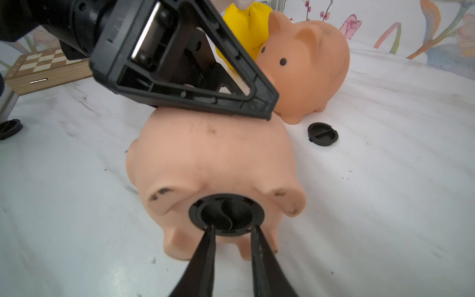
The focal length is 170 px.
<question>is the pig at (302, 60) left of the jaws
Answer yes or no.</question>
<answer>no</answer>
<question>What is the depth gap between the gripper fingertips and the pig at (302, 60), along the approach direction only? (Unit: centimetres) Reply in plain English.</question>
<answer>Looking down the gripper's axis, the fingertips are behind the pig at (302, 60) by 12 centimetres.</answer>
